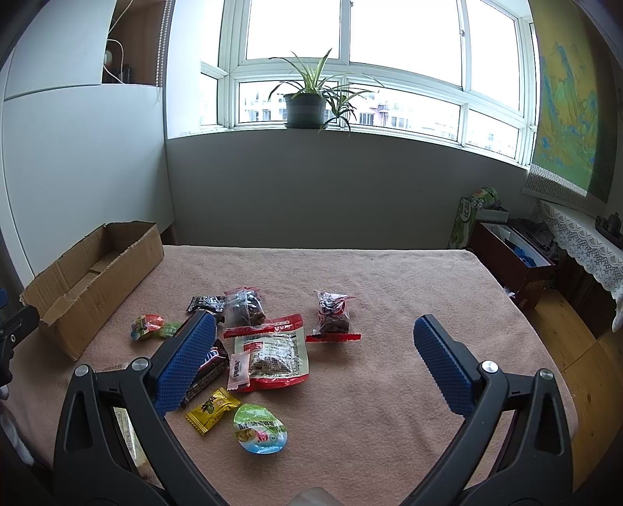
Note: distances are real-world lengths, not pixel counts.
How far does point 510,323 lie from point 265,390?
0.32 metres

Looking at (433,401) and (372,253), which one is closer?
(433,401)

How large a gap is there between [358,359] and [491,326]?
7.56 inches

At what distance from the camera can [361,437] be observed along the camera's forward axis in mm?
143

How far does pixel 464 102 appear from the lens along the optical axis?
1.21 m

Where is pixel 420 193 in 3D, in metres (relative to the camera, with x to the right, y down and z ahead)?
(0.390, -0.188, 0.791)

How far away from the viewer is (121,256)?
9.64 inches

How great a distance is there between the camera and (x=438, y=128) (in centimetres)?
135.3

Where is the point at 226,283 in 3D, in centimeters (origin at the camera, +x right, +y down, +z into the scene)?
(-12.0, 5.4, 31.8)

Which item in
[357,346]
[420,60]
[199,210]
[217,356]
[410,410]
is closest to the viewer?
[410,410]

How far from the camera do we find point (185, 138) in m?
0.68

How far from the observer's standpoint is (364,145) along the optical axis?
71.4 centimetres

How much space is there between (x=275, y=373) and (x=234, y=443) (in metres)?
0.08

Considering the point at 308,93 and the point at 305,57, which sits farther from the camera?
the point at 305,57

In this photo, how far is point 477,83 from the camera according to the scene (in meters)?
1.13

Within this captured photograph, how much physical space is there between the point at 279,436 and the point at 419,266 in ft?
1.06

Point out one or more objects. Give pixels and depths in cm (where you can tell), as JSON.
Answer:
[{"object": "lace-covered shelf", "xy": [584, 241]}, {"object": "pink cloth", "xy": [389, 291], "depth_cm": 31.3}, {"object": "dark bar", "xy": [206, 369]}, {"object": "jelly cup", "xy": [260, 432], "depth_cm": 13.3}, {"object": "red-edged clear pack", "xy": [275, 352]}, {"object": "yellow candy", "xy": [212, 408], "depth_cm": 15.2}]

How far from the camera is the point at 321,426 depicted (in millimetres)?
154
